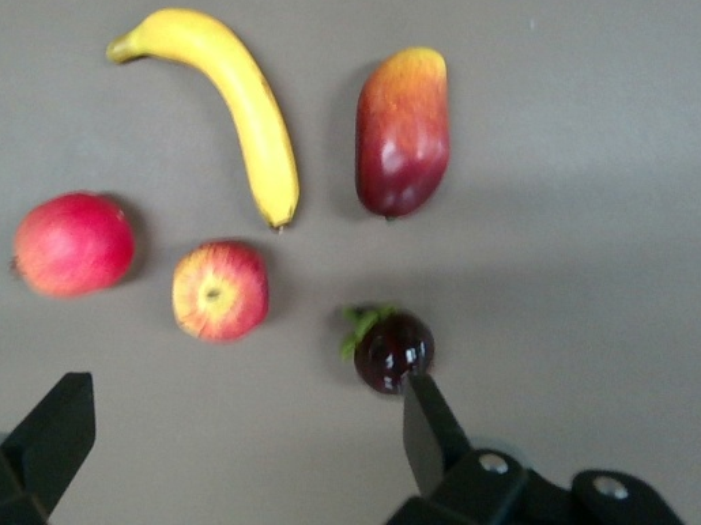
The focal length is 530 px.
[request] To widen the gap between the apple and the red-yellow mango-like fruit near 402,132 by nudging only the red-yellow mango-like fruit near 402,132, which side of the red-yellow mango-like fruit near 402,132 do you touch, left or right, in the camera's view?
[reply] left
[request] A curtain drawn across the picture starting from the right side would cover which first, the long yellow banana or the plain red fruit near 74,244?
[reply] the long yellow banana
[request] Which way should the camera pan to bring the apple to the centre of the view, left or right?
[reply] left
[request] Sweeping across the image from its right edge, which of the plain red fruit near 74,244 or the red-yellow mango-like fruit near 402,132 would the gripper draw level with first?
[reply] the red-yellow mango-like fruit
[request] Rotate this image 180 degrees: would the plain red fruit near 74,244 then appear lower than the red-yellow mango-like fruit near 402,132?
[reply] no
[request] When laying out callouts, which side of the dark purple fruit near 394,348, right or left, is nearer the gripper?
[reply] left
